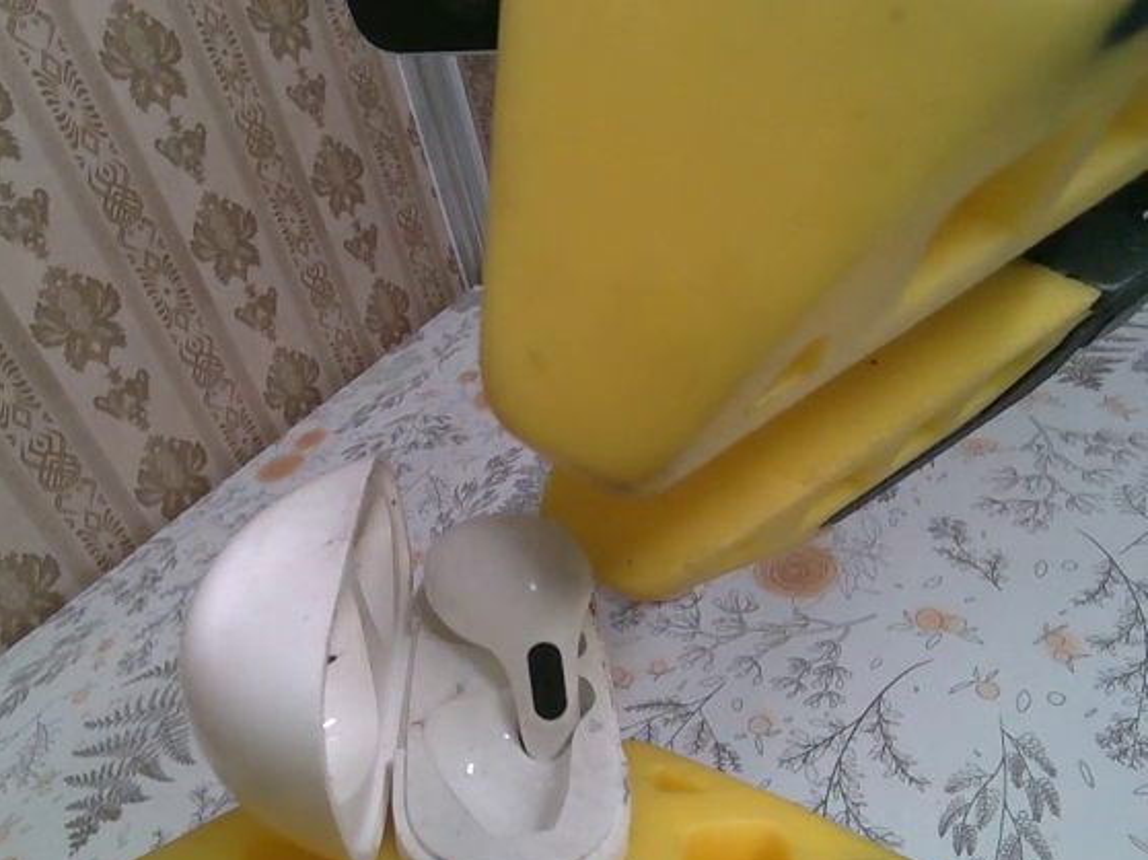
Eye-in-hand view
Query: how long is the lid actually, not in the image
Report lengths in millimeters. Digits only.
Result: 31
